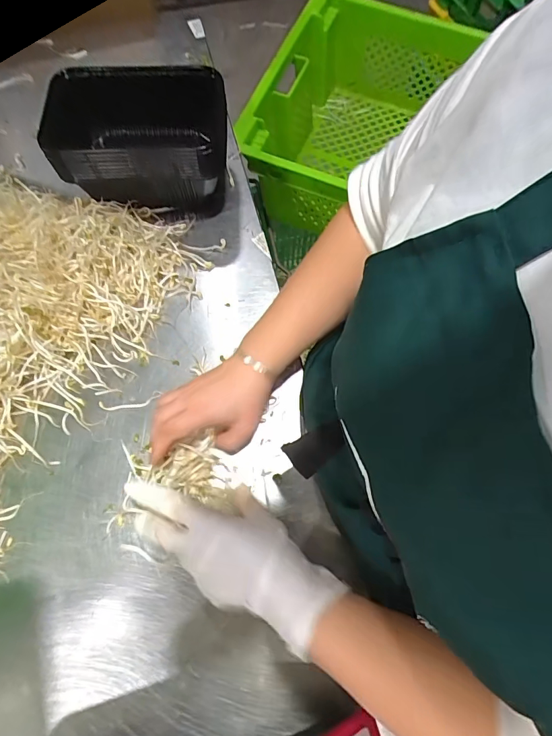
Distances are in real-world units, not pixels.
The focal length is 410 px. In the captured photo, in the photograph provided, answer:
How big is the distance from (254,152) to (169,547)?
593 mm

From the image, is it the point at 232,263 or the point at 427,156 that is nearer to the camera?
the point at 427,156

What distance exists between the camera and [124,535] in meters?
0.38

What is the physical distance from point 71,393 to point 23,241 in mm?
169

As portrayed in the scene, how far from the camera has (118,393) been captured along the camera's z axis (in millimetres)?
429

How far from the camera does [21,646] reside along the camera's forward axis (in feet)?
1.16

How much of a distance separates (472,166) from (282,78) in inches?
30.41

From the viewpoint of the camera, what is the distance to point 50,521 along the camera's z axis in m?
0.39

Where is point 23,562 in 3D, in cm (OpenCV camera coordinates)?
(-22.7, 17.6, 37.3)

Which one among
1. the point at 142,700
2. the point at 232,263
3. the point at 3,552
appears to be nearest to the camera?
the point at 142,700

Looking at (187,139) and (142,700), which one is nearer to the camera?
(142,700)

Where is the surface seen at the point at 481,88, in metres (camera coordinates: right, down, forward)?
(0.099, -0.134, 0.199)

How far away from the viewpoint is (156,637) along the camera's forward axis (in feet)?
1.16

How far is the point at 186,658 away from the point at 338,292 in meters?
0.34

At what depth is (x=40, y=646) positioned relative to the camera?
353 millimetres

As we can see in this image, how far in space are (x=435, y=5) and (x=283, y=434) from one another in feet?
4.08

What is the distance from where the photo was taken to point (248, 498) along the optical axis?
1.197 feet

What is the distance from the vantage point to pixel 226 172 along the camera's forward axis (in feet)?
1.72

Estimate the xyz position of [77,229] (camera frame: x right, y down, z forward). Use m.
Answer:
(-0.218, -0.153, 0.455)

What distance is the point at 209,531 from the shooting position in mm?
322

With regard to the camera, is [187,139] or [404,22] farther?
[404,22]

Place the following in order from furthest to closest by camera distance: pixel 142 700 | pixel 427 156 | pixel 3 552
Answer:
pixel 3 552 > pixel 142 700 > pixel 427 156

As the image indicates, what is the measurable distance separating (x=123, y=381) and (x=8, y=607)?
0.22m
